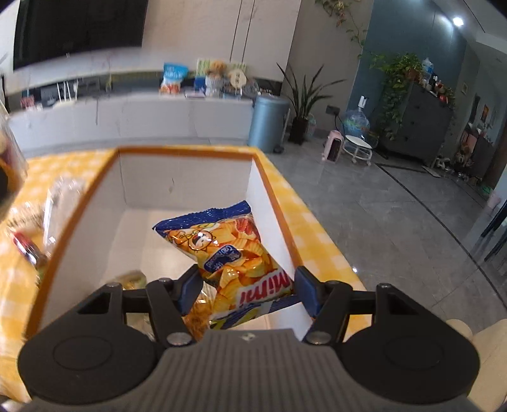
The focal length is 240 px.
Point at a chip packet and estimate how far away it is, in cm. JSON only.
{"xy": [228, 250], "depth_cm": 12.4}
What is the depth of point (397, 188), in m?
1.77
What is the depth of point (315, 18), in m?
1.54
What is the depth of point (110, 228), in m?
0.30
